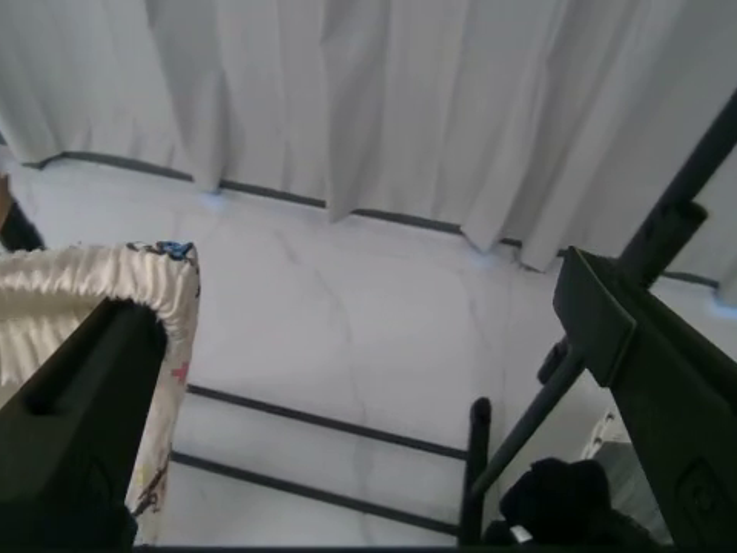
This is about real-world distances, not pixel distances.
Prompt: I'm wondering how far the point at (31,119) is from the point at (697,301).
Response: Estimated: 1.89 meters.

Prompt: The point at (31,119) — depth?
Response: It's roughly 1.35 meters from the lens.

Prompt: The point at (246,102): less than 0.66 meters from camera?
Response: no

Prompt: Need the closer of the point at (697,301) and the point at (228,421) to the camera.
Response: The point at (228,421) is the nearer one.

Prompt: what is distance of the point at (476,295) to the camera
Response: Roughly 1.29 meters.

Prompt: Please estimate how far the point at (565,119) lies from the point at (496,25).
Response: Close to 0.24 meters.

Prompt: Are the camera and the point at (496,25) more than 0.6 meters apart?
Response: yes

